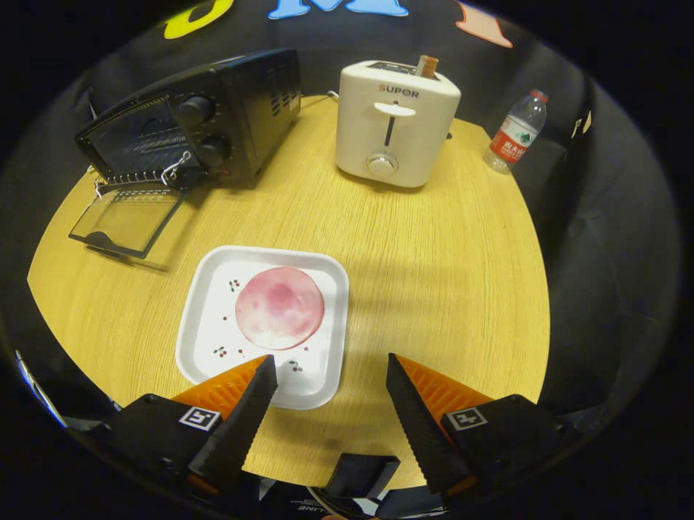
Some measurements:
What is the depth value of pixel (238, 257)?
Around 21.9 cm.
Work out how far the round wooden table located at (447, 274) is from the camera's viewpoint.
Around 22.1 cm.
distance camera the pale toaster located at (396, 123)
Around 19.5 cm.
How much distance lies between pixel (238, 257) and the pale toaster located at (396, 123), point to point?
Around 22.8 cm.
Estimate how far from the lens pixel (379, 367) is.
Around 17.2 cm.
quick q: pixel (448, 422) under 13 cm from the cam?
Yes.
